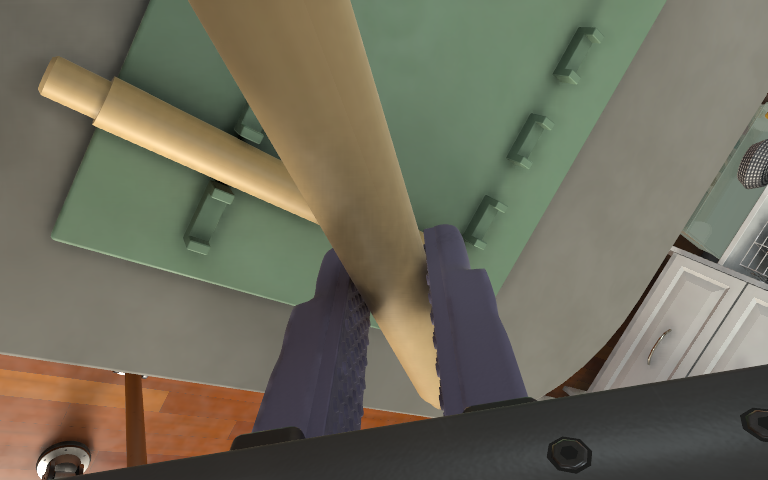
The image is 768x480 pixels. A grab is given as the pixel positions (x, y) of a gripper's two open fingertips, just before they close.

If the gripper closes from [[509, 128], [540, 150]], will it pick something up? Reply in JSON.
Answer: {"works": true}

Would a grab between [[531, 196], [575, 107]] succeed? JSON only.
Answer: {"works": false, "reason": "misses"}

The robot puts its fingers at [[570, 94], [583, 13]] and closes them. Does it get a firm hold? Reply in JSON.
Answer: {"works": true}

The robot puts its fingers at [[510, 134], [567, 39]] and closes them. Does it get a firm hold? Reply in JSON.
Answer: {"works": false, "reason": "slips"}

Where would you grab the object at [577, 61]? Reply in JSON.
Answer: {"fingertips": [[557, 41], [586, 69]]}

